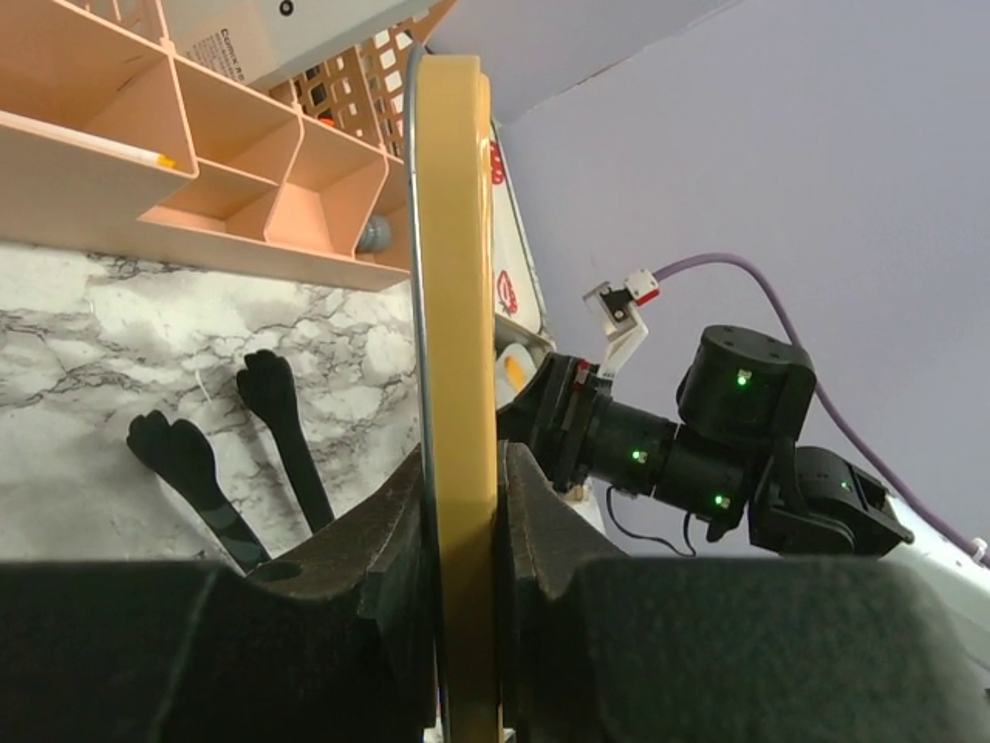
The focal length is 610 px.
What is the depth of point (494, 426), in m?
0.10
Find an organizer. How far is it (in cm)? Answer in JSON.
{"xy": [232, 171], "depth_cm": 32.5}
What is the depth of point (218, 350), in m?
0.36
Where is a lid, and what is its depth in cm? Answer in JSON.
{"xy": [457, 232], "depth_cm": 8.9}
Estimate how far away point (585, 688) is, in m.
0.03
